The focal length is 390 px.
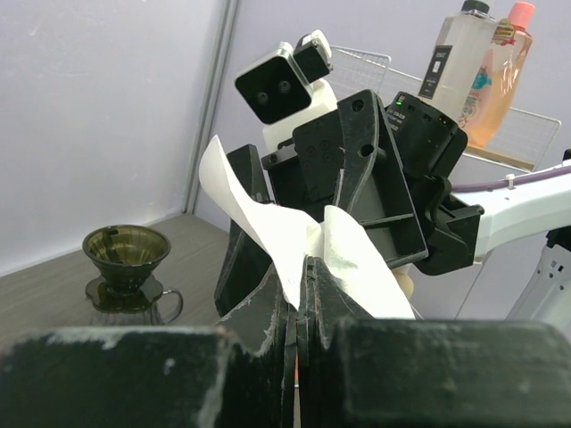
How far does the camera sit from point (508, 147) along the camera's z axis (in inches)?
23.14

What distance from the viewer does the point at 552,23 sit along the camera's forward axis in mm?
646

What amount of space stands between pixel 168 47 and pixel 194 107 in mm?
169

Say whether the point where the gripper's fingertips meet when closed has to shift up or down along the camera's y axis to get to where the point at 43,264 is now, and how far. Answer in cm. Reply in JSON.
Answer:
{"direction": "down", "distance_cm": 7.1}

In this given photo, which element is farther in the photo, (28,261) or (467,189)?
(28,261)

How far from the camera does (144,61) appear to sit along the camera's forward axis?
0.763 m

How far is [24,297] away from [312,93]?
593 mm

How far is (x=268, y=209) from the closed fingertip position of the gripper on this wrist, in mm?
24

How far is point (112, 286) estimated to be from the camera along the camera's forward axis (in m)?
0.518

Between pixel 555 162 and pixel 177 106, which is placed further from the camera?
pixel 177 106

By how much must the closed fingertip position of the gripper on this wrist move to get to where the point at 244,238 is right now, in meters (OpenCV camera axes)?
(-0.027, -0.006, 0.057)

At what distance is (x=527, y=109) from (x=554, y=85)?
0.057 m

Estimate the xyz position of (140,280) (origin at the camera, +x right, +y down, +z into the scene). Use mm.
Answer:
(-190, 88, 518)

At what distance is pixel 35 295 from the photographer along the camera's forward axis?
0.630 metres

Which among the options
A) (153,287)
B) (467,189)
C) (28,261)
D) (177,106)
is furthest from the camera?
(177,106)

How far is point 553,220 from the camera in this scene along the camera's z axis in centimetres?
37.5

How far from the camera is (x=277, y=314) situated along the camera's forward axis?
8.6 cm

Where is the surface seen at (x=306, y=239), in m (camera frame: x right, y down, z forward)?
(0.009, 0.010, 0.153)

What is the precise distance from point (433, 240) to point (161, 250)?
0.374 meters

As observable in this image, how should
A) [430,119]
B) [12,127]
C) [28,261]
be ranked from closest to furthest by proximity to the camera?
1. [430,119]
2. [12,127]
3. [28,261]

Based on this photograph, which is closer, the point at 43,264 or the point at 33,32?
the point at 33,32

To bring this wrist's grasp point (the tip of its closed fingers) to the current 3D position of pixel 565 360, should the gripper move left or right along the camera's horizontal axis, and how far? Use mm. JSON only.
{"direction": "right", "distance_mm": 18}

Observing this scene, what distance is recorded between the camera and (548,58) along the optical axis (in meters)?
0.660

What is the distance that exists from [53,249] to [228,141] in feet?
1.517

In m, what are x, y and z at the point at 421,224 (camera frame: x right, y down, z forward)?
(0.114, 0.009, 0.315)

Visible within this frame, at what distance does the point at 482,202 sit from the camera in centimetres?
35.1

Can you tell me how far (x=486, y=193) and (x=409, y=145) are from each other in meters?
0.133
